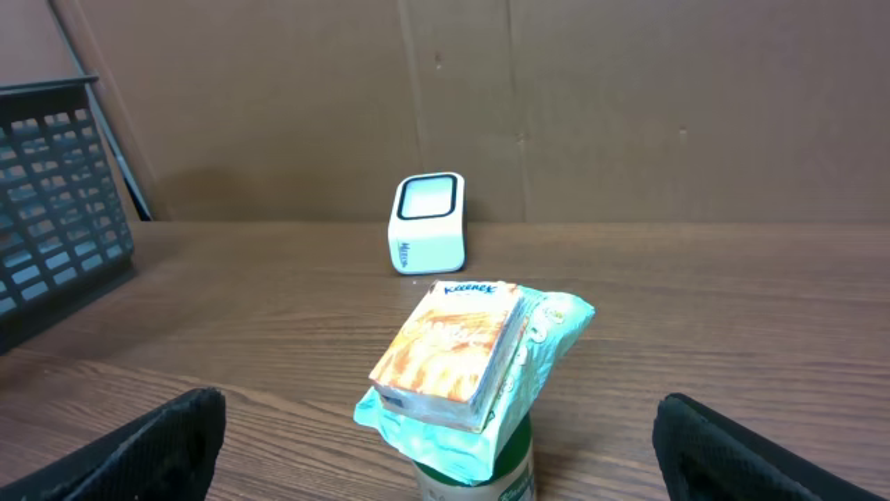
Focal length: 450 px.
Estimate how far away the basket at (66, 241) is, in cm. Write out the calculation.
Real span ≈ 29.5 cm
Edges: (66, 81), (66, 313)
Span in pixels = 313 − 81 = 232 px
Depth = focal length × real span ÷ span in pixels = 450 × 29.5 ÷ 232 = 57.2 cm
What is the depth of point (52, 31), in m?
0.830
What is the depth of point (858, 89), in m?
0.450
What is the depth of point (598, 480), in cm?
27.4
